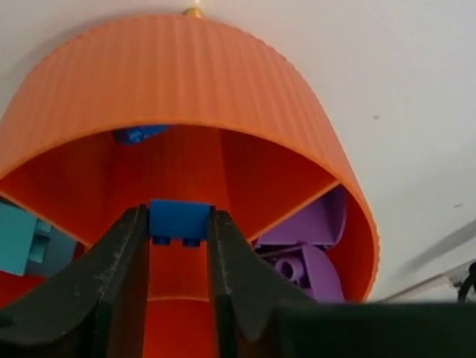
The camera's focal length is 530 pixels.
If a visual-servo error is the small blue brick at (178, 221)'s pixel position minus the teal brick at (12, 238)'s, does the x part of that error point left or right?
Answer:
right
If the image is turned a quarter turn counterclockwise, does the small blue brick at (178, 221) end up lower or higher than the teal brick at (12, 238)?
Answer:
higher
